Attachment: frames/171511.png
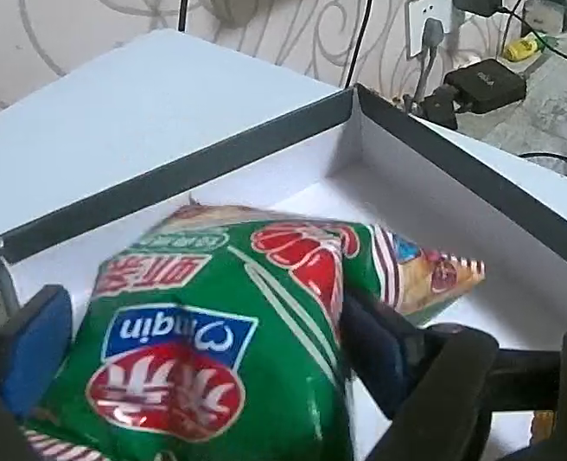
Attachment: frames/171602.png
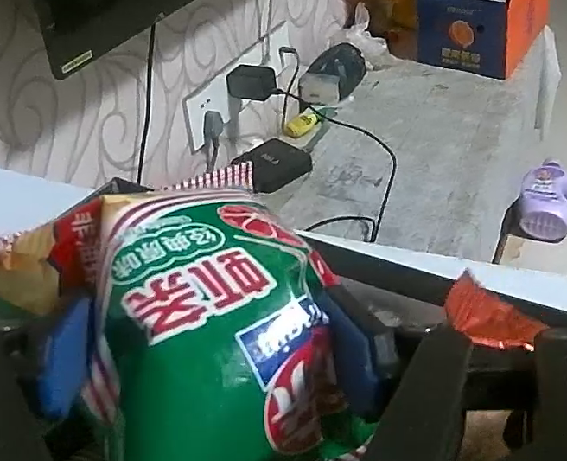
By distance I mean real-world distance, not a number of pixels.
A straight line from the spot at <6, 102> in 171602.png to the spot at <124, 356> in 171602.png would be 22.0 inches long.
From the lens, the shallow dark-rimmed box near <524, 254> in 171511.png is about 8.6 inches away.
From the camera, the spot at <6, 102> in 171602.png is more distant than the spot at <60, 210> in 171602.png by 8.8 inches.
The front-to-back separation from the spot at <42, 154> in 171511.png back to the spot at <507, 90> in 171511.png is 22.8 inches.
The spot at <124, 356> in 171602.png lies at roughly 4.6 inches from the camera.
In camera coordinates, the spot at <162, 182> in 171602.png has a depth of 34.3 inches.
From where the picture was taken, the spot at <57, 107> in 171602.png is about 26.0 inches away.
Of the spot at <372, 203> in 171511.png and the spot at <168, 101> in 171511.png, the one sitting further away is the spot at <168, 101> in 171511.png.
